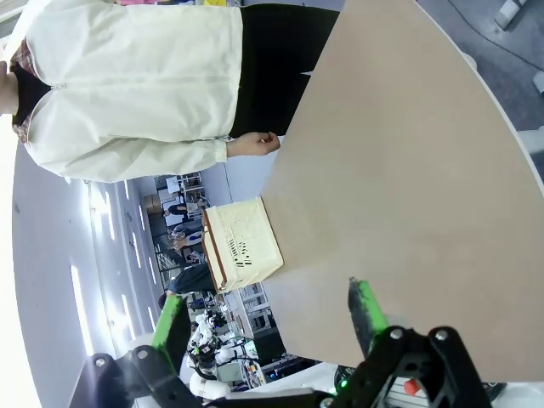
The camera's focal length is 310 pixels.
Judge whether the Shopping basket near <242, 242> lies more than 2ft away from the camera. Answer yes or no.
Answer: Yes
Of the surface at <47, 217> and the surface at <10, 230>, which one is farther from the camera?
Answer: The surface at <47, 217>
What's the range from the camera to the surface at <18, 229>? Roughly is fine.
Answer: 7ft
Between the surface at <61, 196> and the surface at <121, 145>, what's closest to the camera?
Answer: The surface at <121, 145>
